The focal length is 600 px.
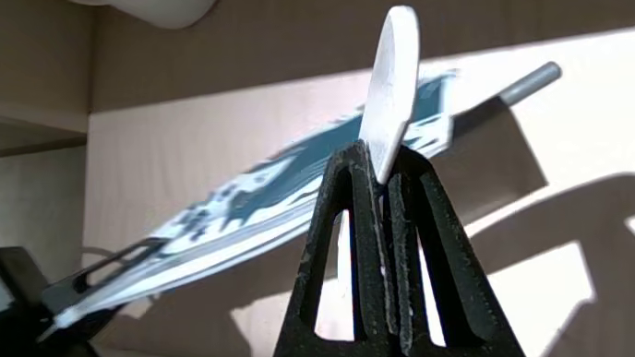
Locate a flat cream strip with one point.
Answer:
(395, 78)

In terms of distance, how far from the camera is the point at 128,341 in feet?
1.71

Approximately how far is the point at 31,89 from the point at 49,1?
8.9 cm

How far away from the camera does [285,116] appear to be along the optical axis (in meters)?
0.45

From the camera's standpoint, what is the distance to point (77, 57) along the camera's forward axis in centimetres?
57.9

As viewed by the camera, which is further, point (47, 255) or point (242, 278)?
point (47, 255)

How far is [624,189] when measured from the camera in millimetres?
312

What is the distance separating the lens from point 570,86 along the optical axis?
33.6 cm

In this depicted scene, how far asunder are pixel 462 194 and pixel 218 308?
0.21 metres

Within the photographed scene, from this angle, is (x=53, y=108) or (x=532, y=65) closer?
(x=532, y=65)

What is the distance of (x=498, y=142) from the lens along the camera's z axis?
356 mm

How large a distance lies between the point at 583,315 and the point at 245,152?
10.60 inches

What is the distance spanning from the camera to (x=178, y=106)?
51.7 cm

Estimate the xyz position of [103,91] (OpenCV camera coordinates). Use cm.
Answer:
(-20.7, -8.4, 57.8)

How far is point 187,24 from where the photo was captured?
1.678 feet

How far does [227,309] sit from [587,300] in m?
0.26

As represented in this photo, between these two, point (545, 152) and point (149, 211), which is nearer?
point (545, 152)

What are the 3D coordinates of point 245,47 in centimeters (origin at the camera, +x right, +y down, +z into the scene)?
(-5.8, -10.5, 48.2)
